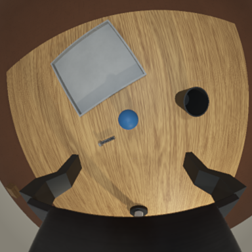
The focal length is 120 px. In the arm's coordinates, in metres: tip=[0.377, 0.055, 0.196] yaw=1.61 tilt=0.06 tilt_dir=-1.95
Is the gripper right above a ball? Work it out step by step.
Ball: pixel (128, 119)
Going straight down, the gripper lands at: (135, 117)
Gap right in the picture ≈ -0.018 m
Gap up in the picture ≈ -0.004 m
Picture right, in the arm's axes = (cos(yaw), sin(yaw)) = (cos(1.61), sin(1.61)) = (-0.039, 0.999)
Picture up, in the arm's axes = (-sin(yaw), cos(yaw)) = (-0.999, -0.039)
Move = gap right * picture right + gap up * picture up = -0.018 * (-0.039, 0.999) + (-0.004) * (-0.999, -0.039) = (0.005, -0.018) m
Goal = tip + move = (0.377, 0.055) + (0.005, -0.018) = (0.382, 0.037) m
Distance to move = sqrt(0.005^2 + (-0.018)^2) = 0.019 m
Lined up (within 0.02 m)? 0.019 < 0.02, so yes
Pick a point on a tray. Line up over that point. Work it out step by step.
Tray: pixel (96, 67)
Going straight down, the gripper lands at: (135, 117)
Gap right in the picture ≈ -0.113 m
Gap up in the picture ≈ 0.145 m
Picture right, in the arm's axes = (cos(yaw), sin(yaw)) = (cos(1.61), sin(1.61)) = (-0.039, 0.999)
Picture up, in the arm's axes = (-sin(yaw), cos(yaw)) = (-0.999, -0.039)
Move = gap right * picture right + gap up * picture up = -0.113 * (-0.039, 0.999) + 0.145 * (-0.999, -0.039) = (-0.140, -0.119) m
Goal = tip + move = (0.377, 0.055) + (-0.140, -0.119) = (0.237, -0.064) m
Distance to move = sqrt((-0.140)^2 + (-0.119)^2) = 0.184 m
Lined up already (within 0.02 m)? 0.184 >= 0.02, so no
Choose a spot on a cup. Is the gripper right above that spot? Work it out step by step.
Cup: pixel (193, 101)
Going straight down, the gripper lands at: (135, 117)
Gap right in the picture ≈ 0.167 m
Gap up in the picture ≈ 0.044 m
Picture right, in the arm's axes = (cos(yaw), sin(yaw)) = (cos(1.61), sin(1.61)) = (-0.039, 0.999)
Picture up, in the arm's axes = (-sin(yaw), cos(yaw)) = (-0.999, -0.039)
Move = gap right * picture right + gap up * picture up = 0.167 * (-0.039, 0.999) + 0.044 * (-0.999, -0.039) = (-0.050, 0.165) m
Goal = tip + move = (0.377, 0.055) + (-0.050, 0.165) = (0.327, 0.220) m
Distance to move = sqrt((-0.050)^2 + 0.165^2) = 0.172 m
Lined up (within 0.02 m)? 0.172 >= 0.02, so no
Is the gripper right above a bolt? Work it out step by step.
Bolt: pixel (106, 141)
Going straight down, the gripper lands at: (135, 117)
Gap right in the picture ≈ -0.094 m
Gap up in the picture ≈ -0.083 m
Picture right, in the arm's axes = (cos(yaw), sin(yaw)) = (cos(1.61), sin(1.61)) = (-0.039, 0.999)
Picture up, in the arm's axes = (-sin(yaw), cos(yaw)) = (-0.999, -0.039)
Move = gap right * picture right + gap up * picture up = -0.094 * (-0.039, 0.999) + (-0.083) * (-0.999, -0.039) = (0.087, -0.091) m
Goal = tip + move = (0.377, 0.055) + (0.087, -0.091) = (0.464, -0.036) m
Distance to move = sqrt(0.087^2 + (-0.091)^2) = 0.126 m
Lined up (within 0.02 m)? 0.126 >= 0.02, so no
